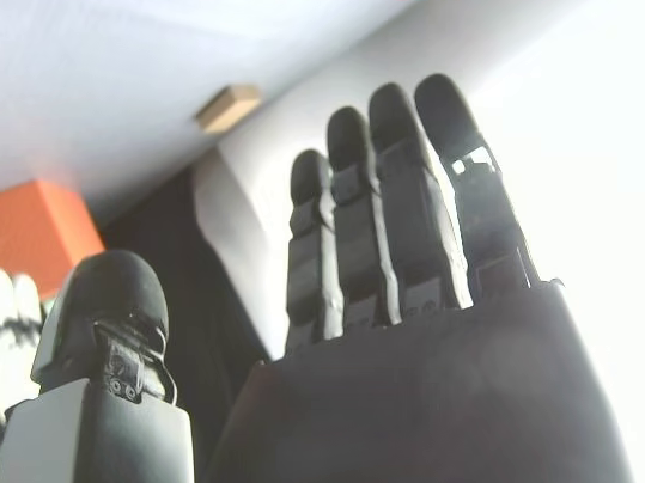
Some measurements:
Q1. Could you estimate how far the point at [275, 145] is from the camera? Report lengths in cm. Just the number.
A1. 42.4

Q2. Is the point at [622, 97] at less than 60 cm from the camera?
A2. Yep

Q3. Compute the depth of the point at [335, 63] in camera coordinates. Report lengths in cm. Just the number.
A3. 36.5

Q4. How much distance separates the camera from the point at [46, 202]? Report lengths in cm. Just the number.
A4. 38.0

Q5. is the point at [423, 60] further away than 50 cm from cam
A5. Nope

